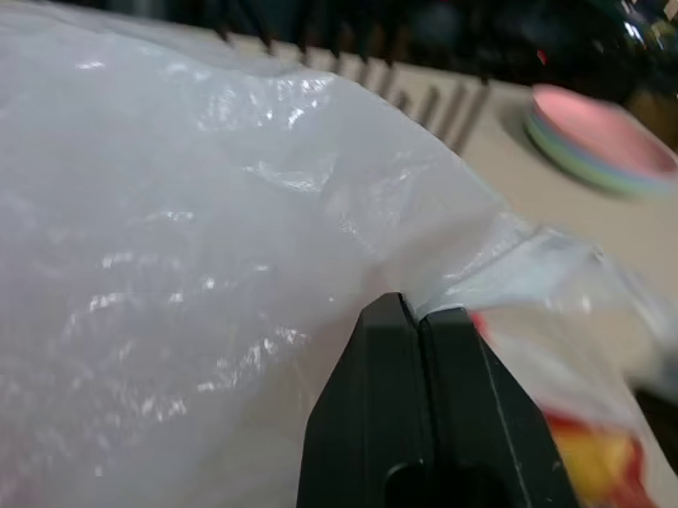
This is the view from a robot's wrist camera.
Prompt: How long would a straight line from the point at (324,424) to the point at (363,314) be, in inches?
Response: roughly 0.9in

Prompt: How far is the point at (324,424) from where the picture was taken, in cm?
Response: Close to 6.4cm.

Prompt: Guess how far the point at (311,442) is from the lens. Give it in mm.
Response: Around 63mm.

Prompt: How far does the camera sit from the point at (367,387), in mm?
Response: Its depth is about 65mm.

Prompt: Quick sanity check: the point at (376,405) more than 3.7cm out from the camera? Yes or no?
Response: Yes

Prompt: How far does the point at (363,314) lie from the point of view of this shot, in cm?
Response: Around 8.3cm.

